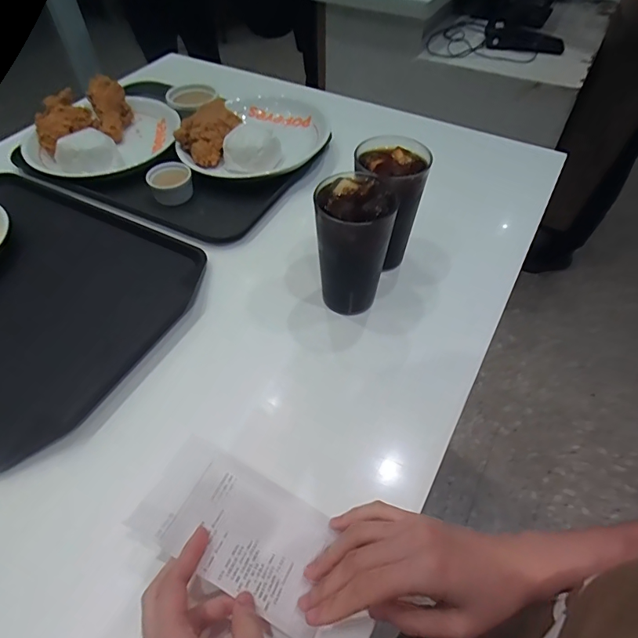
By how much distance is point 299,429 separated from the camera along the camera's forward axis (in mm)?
435

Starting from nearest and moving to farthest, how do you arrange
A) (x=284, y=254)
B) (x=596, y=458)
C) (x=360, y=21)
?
(x=284, y=254) < (x=360, y=21) < (x=596, y=458)

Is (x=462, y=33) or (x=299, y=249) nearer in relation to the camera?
(x=299, y=249)

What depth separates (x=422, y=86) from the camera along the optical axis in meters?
1.347

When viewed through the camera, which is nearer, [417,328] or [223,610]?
[223,610]

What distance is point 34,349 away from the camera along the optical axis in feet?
1.510

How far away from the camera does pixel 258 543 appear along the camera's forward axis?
31.9 centimetres

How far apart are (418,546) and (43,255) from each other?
1.703ft

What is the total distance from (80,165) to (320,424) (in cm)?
47.1

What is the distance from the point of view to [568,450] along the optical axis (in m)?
1.417

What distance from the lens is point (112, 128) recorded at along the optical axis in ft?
2.102

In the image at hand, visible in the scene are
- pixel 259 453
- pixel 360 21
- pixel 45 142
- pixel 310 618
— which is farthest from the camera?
pixel 360 21

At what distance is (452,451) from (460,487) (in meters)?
0.114

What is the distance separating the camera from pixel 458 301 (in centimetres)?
49.6

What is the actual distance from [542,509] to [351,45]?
1469mm

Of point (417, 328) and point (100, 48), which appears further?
point (100, 48)

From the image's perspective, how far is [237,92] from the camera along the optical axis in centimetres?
85.6

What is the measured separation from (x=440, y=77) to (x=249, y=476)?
132.5cm

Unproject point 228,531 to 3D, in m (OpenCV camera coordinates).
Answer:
(-0.066, 0.154, 0.317)

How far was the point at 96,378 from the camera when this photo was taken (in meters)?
0.438

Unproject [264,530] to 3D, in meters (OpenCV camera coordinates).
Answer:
(-0.040, 0.157, 0.324)

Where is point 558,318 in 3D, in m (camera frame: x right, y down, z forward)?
(1.023, -0.001, 1.880)

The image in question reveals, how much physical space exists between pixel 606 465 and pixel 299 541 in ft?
4.732
